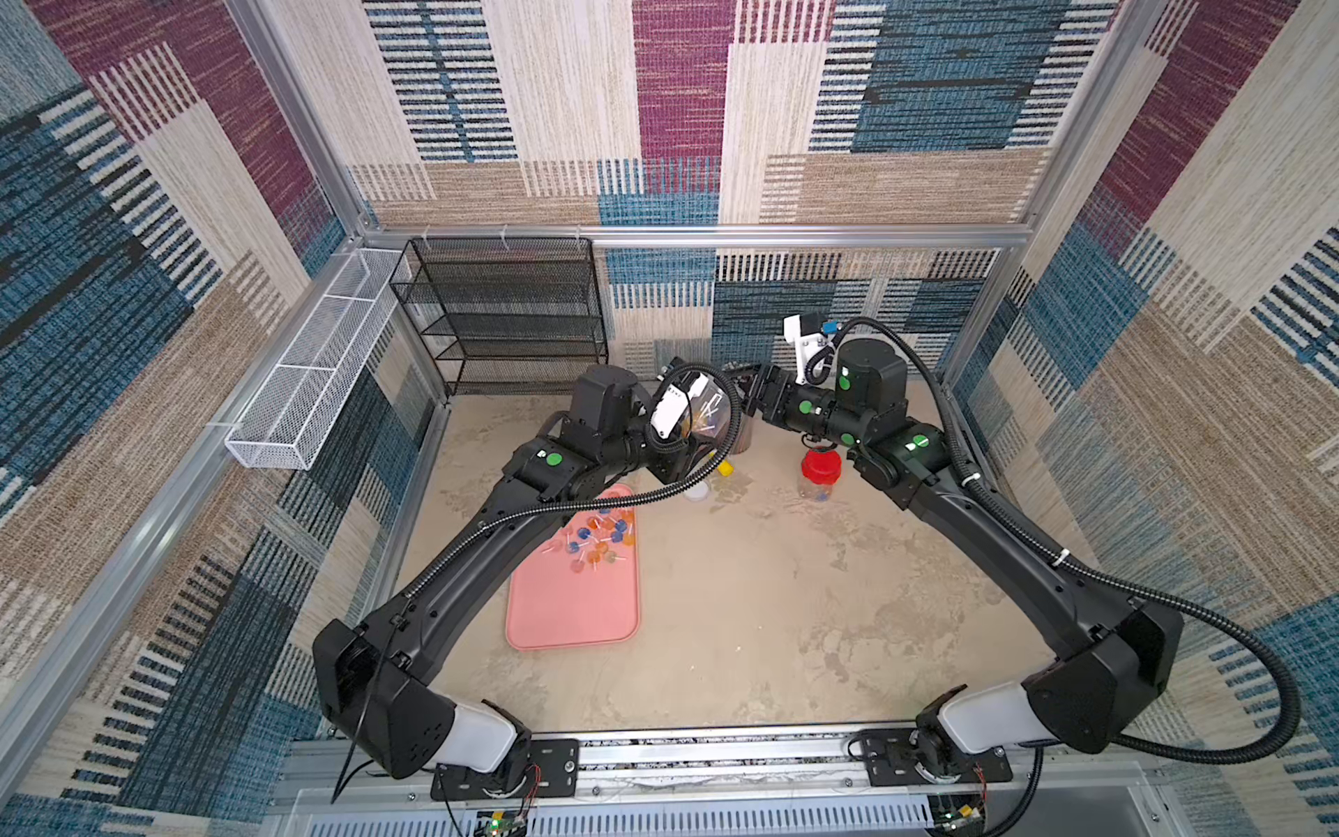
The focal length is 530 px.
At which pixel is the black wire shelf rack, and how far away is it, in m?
(485, 310), 1.106 m
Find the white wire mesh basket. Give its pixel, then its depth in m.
(282, 425), 0.714 m
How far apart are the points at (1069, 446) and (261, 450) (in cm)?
122.4
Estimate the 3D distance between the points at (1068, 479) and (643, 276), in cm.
84.9
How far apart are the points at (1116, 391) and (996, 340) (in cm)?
33.2
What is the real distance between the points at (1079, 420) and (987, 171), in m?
0.448
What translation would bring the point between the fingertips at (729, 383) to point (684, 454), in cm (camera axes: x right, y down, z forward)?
-6.2, 9.3, -7.8
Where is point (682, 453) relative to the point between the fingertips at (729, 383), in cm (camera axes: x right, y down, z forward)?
-6.5, 9.2, -8.0
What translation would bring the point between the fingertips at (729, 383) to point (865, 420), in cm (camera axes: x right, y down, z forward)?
12.2, 5.5, -17.0
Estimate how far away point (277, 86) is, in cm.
75.3
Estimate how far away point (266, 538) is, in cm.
74.2
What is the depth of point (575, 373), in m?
1.251
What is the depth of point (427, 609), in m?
0.432
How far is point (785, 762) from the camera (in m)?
0.769
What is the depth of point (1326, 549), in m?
0.542
